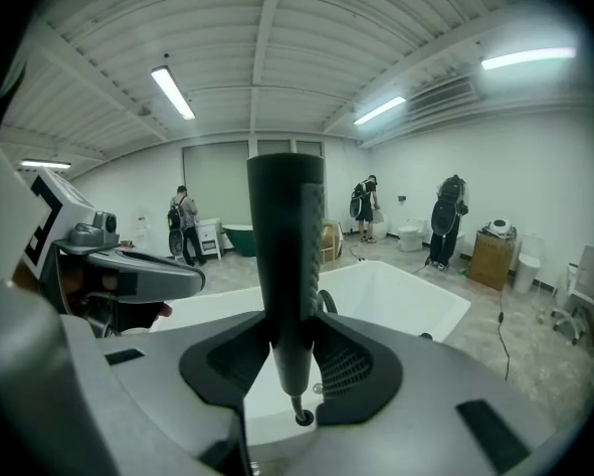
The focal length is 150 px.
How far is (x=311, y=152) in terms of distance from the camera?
361.1cm

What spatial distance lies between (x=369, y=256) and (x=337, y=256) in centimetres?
66.6

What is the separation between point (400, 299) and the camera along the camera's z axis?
2.718 ft

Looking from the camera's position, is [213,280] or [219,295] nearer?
[219,295]

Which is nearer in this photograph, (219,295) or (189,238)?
(219,295)

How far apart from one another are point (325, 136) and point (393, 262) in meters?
3.423

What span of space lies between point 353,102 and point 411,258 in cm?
292.6

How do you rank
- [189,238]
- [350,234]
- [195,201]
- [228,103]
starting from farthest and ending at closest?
[350,234] > [195,201] > [189,238] > [228,103]

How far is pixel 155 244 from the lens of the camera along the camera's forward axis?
288.4 centimetres

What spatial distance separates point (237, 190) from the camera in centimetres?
341.7

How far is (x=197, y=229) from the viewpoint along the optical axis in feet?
8.918

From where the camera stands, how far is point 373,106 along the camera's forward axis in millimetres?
2081

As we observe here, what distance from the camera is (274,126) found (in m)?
2.964

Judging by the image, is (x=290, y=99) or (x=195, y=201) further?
(x=195, y=201)

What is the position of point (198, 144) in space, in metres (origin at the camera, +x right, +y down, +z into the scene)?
(-2.278, -2.168, 2.827)

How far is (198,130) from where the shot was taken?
8.411 ft

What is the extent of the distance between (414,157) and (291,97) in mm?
2821

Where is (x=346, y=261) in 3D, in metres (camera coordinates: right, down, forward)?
(0.864, 0.406, 2.580)

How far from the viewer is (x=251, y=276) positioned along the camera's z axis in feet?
7.546

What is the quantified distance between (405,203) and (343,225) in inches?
67.81

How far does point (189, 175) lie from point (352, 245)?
13.630 ft

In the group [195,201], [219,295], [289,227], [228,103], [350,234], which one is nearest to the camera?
[289,227]

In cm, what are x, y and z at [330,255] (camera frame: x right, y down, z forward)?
(56.0, 28.9, 252.2)
